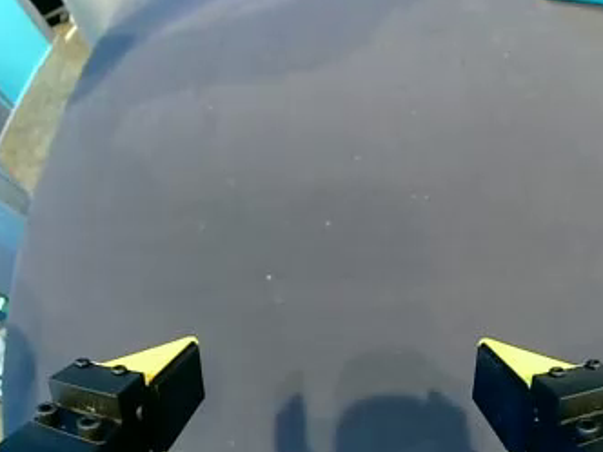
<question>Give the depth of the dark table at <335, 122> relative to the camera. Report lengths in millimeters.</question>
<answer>326 millimeters</answer>
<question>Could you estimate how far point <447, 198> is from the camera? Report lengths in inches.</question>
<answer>10.9 inches</answer>
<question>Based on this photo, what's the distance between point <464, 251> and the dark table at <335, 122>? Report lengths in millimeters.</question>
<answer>156 millimeters</answer>
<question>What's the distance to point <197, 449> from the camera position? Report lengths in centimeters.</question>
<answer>24.2 centimeters</answer>
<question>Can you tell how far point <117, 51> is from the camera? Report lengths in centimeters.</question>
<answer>46.0 centimeters</answer>
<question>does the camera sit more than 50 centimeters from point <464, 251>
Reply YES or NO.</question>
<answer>NO</answer>
